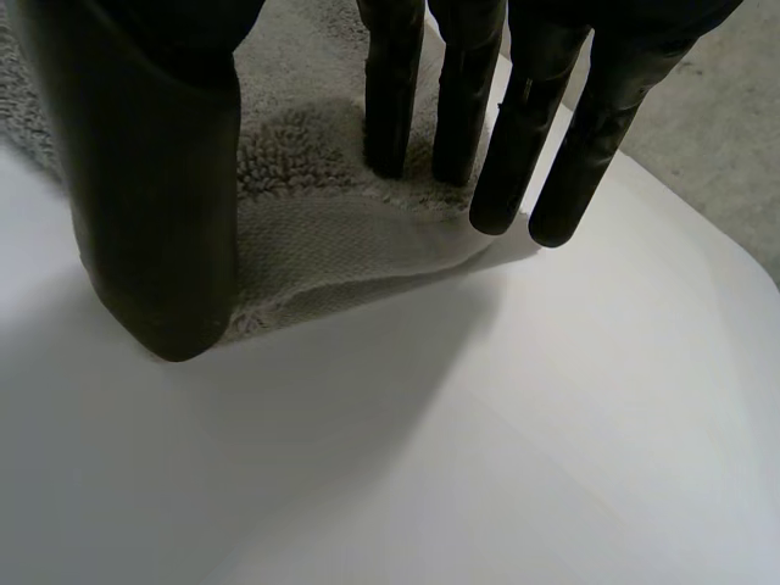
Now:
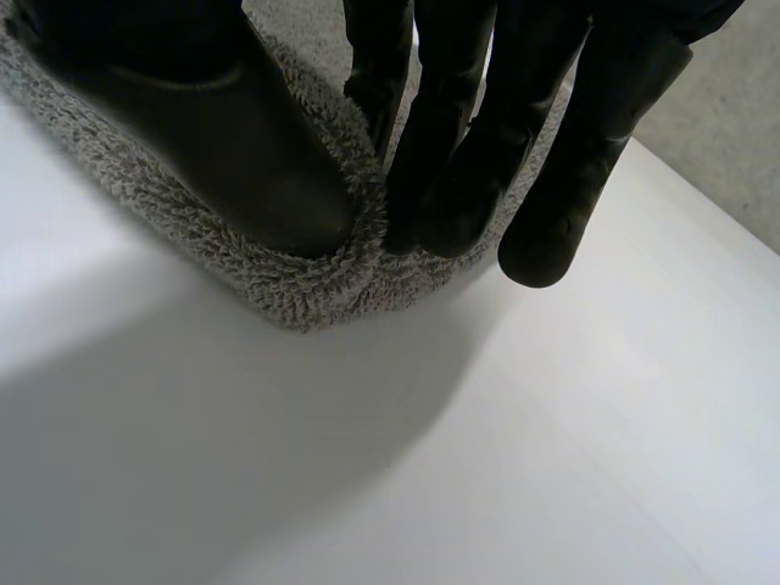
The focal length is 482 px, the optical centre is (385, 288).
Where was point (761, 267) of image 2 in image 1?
[625, 177]
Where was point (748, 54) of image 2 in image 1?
out of view
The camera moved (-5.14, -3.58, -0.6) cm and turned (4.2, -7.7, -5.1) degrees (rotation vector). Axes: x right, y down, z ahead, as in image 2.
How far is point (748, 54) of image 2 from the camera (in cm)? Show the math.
Match in image 1: out of view, so can't triangulate
Depth by eye ≈ 50.7 cm
